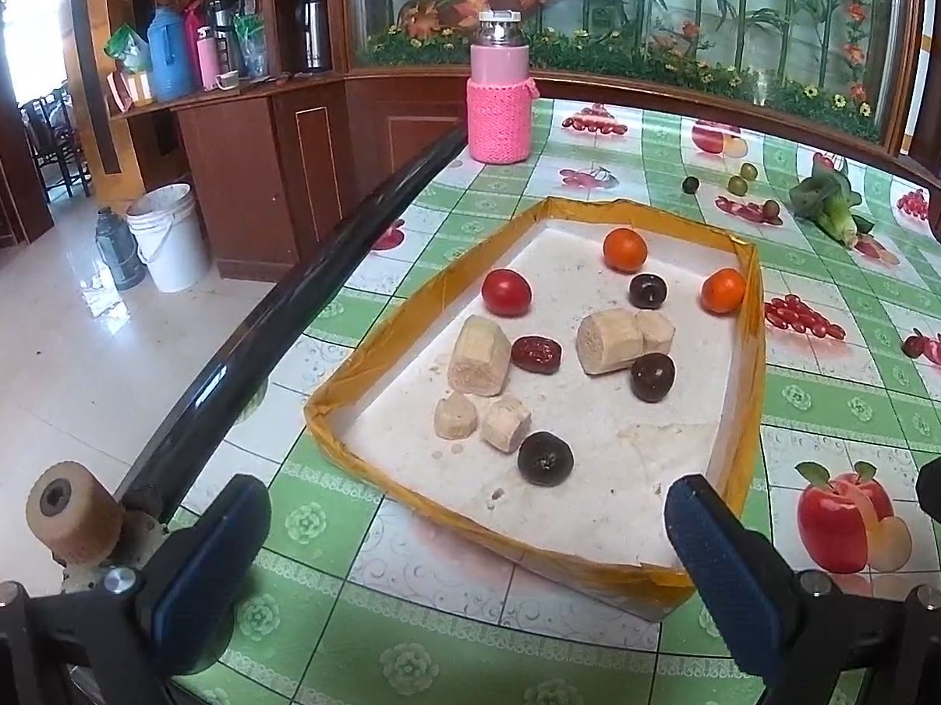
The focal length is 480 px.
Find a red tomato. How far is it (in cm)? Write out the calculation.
Position in the image: (505, 293)
Endpoints: (481, 292), (531, 292)
Span in pixels = 531 - 481 = 50 px
True span ≈ 3.2 cm
Distance from the camera = focal length · true span / span in pixels = 480 · 3.2 / 50 = 30.7 cm
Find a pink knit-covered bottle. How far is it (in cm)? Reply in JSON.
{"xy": [501, 89], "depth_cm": 48.1}
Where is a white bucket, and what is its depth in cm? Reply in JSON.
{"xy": [163, 219], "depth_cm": 148.6}
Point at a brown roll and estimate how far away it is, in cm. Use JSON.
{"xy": [72, 511], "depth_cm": 10.6}
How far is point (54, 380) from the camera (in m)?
1.29
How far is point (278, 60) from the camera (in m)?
1.29
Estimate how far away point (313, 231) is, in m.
1.58
